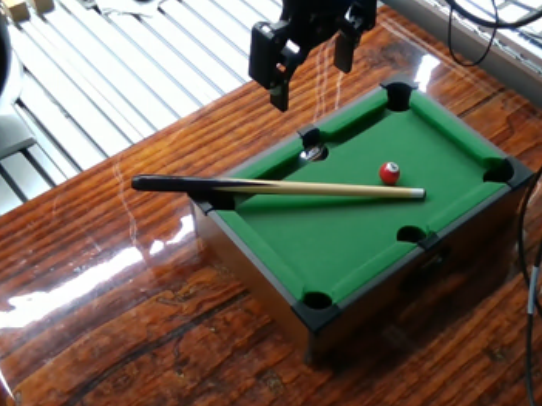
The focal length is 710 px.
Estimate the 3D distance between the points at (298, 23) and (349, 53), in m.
0.10
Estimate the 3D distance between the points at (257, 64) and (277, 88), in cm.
3.4
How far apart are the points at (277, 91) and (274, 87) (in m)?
0.006
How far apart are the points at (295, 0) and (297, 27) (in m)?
0.03
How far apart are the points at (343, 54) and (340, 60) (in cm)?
1.1
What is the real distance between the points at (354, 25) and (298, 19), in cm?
7.7
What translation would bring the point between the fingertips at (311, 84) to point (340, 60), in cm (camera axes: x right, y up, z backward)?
3.1, 2.7, -1.4
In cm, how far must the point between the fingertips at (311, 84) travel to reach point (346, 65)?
4.5
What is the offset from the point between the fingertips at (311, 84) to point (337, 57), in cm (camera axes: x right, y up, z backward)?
2.8, 3.1, -1.6
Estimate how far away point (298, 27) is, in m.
0.65
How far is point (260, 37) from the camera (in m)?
0.64
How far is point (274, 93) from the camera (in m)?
0.70
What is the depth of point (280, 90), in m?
0.70
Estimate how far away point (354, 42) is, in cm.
72.9
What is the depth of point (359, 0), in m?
0.71
